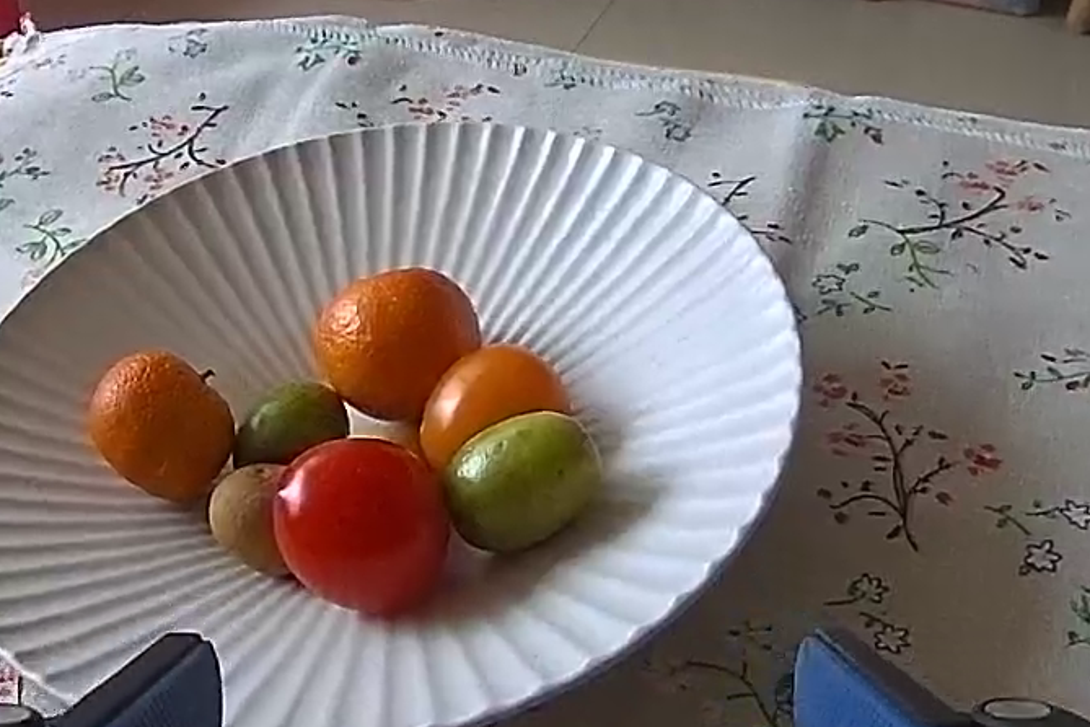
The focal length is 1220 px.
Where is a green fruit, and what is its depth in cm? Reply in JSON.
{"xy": [520, 481], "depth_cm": 25.3}
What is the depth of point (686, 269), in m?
0.304
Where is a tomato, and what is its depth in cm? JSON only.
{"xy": [362, 525], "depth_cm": 24.4}
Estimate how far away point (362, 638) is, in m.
0.248
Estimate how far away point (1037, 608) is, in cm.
25.6
